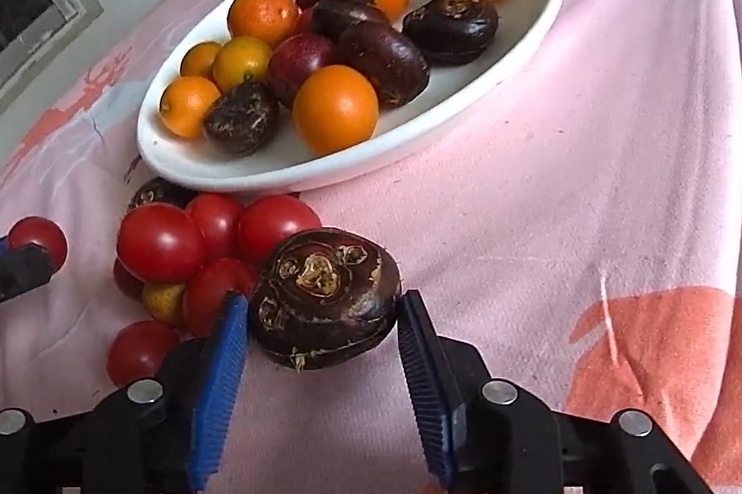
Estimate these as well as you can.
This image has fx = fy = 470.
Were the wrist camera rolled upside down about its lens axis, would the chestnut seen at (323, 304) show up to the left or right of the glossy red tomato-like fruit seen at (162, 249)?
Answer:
left
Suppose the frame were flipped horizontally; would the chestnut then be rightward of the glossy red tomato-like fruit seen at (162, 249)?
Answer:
no
